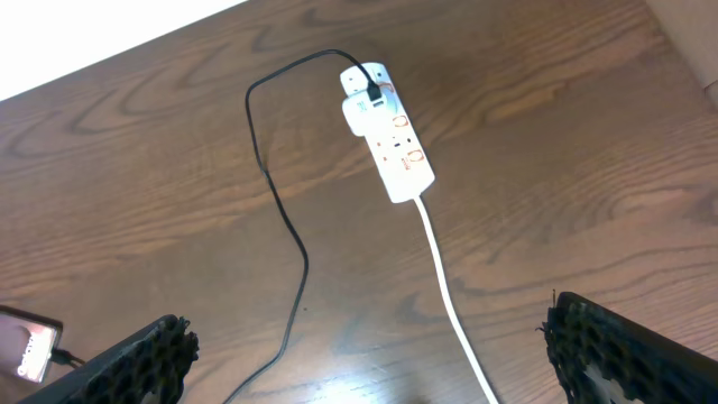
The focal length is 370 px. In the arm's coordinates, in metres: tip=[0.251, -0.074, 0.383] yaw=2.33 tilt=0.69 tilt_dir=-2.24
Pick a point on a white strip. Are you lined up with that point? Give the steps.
White strip: pixel (417, 200)
Going straight down, the gripper lands at: (391, 302)
Offset right in the image ~ 0.038 m
Offset up in the image ~ 0.133 m
Image right, in the arm's axes = (cos(yaw), sin(yaw)) = (cos(2.33), sin(2.33)) = (-0.688, 0.725)
Image up, in the arm's axes = (-sin(yaw), cos(yaw)) = (-0.725, -0.688)
Move = offset right * image right + offset up * image up = 0.038 * (-0.688, 0.725) + 0.133 * (-0.725, -0.688) = (-0.123, -0.064) m
Target = tip + move = (0.251, -0.074) + (-0.123, -0.064) = (0.128, -0.138) m
Length of the move = sqrt((-0.123)**2 + (-0.064)**2) = 0.139 m
Lined up (within 0.02 m)? 0.139 >= 0.02, so no
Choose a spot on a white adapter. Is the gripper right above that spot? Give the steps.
White adapter: pixel (377, 118)
Going straight down, the gripper lands at: (391, 302)
Offset right in the image ~ -0.013 m
Offset up in the image ~ 0.232 m
Image right, in the arm's axes = (cos(yaw), sin(yaw)) = (cos(2.33), sin(2.33)) = (-0.688, 0.725)
Image up, in the arm's axes = (-sin(yaw), cos(yaw)) = (-0.725, -0.688)
Move = offset right * image right + offset up * image up = -0.013 * (-0.688, 0.725) + 0.232 * (-0.725, -0.688) = (-0.159, -0.169) m
Target = tip + move = (0.251, -0.074) + (-0.159, -0.169) = (0.092, -0.243) m
Length of the move = sqrt((-0.159)**2 + (-0.169)**2) = 0.232 m
Lined up (within 0.02 m)? 0.232 >= 0.02, so no
